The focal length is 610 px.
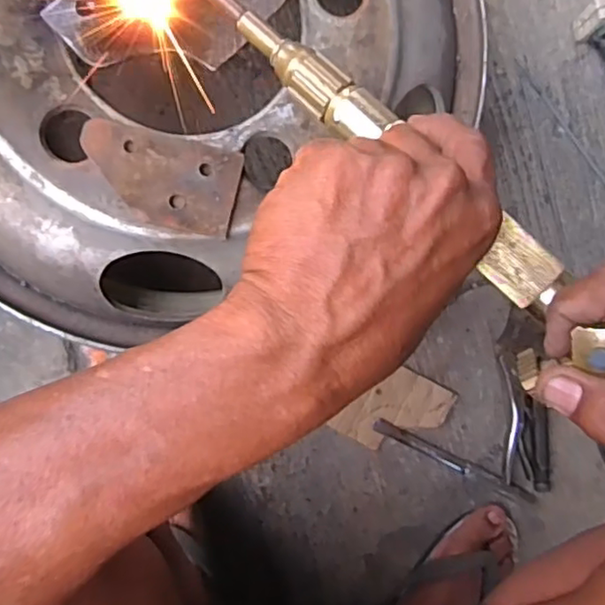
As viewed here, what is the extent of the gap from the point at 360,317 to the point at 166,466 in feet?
0.26

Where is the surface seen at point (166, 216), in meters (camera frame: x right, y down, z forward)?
(-0.085, -0.054, 0.383)

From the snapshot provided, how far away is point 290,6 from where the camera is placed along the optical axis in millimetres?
394

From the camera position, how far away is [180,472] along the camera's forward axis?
198 mm

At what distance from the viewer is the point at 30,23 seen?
37.0 cm

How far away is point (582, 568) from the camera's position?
0.42m

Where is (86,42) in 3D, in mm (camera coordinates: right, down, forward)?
(-131, -157, 371)

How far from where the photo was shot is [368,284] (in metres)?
0.21

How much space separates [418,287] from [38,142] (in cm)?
27.0

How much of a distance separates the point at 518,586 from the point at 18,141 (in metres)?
0.47

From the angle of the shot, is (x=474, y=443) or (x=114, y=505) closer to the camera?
(x=114, y=505)

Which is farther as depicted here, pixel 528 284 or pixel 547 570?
pixel 547 570

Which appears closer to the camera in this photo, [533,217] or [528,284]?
[528,284]

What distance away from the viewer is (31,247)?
0.39 meters

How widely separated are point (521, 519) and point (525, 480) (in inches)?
1.89

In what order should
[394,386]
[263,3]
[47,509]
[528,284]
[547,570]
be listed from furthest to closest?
[394,386] → [547,570] → [263,3] → [528,284] → [47,509]

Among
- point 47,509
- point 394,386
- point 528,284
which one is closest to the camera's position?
point 47,509

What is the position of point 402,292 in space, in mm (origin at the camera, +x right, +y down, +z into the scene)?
(35, -4, 214)

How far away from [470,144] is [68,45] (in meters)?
0.26

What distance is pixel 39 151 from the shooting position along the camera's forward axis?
372mm

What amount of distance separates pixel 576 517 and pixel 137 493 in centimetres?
63.9

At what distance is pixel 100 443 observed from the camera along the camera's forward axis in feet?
0.64

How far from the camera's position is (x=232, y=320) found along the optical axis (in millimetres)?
205
